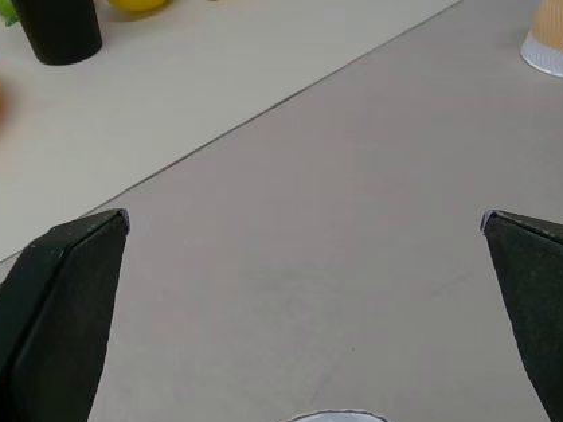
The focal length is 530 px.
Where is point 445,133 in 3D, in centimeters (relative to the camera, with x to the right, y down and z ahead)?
(10.6, -5.0, 34.6)

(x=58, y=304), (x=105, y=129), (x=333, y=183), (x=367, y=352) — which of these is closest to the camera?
(x=58, y=304)

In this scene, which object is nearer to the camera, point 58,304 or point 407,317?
point 58,304

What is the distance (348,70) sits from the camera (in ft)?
1.364

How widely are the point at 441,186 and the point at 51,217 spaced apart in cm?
23.1

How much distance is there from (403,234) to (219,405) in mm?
129

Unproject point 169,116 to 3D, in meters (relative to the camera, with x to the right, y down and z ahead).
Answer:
(-0.082, -0.070, 0.385)

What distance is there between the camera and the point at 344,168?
328mm

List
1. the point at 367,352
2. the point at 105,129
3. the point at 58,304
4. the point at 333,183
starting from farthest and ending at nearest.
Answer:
1. the point at 105,129
2. the point at 333,183
3. the point at 367,352
4. the point at 58,304

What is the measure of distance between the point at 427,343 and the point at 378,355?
23mm

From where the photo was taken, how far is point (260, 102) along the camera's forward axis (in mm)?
390

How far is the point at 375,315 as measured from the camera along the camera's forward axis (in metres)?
0.248

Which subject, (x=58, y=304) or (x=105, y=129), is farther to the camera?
(x=105, y=129)

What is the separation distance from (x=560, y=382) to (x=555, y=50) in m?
0.374

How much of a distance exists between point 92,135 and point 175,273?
0.156 m

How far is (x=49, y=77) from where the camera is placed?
44.2 centimetres

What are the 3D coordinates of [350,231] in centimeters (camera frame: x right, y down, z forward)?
(3.7, 1.1, 28.8)

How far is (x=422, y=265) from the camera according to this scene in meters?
0.267

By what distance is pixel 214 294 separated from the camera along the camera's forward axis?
26.2 centimetres

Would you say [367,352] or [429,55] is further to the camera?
[429,55]

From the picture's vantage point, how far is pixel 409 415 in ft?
0.693

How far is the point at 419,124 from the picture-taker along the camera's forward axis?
35.6cm

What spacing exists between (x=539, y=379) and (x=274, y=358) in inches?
6.25
